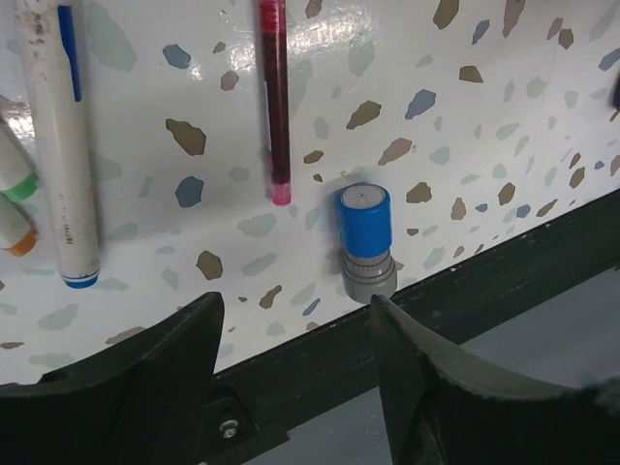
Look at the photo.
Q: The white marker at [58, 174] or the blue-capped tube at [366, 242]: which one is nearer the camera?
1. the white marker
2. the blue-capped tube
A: 1
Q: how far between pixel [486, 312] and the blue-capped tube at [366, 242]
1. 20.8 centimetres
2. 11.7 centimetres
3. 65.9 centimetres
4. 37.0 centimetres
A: 1
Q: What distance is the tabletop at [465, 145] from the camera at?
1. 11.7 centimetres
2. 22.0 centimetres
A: 2
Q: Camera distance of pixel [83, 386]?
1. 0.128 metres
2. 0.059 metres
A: 2
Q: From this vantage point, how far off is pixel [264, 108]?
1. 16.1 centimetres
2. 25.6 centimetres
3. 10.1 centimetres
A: 1
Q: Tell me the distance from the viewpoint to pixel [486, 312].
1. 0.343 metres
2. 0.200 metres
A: 1
